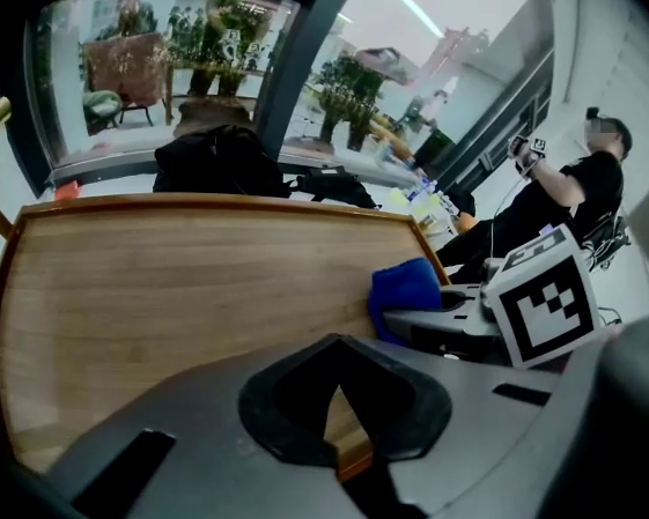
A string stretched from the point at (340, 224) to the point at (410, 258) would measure 13.6 cm.
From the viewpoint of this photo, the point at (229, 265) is 15.6 cm away.
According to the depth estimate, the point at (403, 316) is 16.2 cm from the camera.
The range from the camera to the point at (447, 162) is 127.5 cm.
